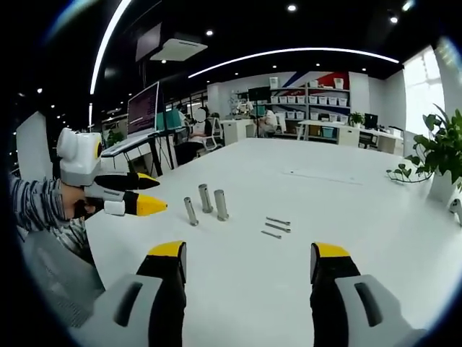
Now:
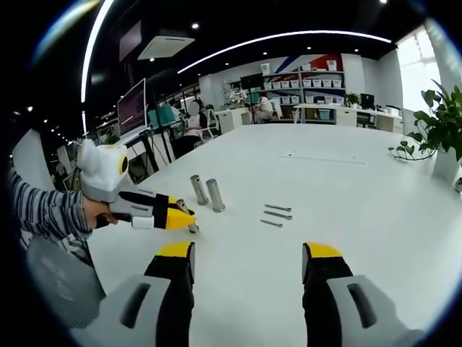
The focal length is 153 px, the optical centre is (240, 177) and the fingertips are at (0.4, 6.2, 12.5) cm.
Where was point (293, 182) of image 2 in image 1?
[293, 198]
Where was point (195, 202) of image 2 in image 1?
[200, 209]
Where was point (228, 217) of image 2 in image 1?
[231, 226]
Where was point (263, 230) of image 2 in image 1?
[263, 241]
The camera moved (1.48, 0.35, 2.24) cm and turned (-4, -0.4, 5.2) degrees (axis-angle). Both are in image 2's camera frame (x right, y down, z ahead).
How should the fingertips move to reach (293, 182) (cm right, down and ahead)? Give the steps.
In image 1: (293, 198)
Lens distortion: small
Corrected for the turn = (293, 198) rotated by (4, 0.4, -5.2) degrees = (295, 182)
Parallax in x = 295 - 293 = 2 px, too small to triangulate
Estimated depth ~ 34.0 cm
Right of the camera ~ 12.3 cm
Down from the camera ~ 1.2 cm
Offset = (right, down, depth) - fingertips = (12.3, 1.2, 34.0) - (0.4, 6.2, 12.5) = (11.9, -5.0, 21.5) cm
Is that point where the fingertips would close? no
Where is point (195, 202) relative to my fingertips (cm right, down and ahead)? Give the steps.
In image 1: (200, 209)
Lens distortion: small
Corrected for the turn = (200, 209) rotated by (4, 0.4, -5.2) degrees = (204, 201)
Parallax in x = 204 - 195 = 9 px, too small to triangulate
Estimated depth ~ 33.5 cm
Right of the camera ~ -10.2 cm
Down from the camera ~ 5.6 cm
Offset = (right, down, depth) - fingertips = (-10.2, 5.6, 33.5) - (0.4, 6.2, 12.5) = (-10.6, -0.6, 21.0) cm
Is that point where the fingertips would close? no
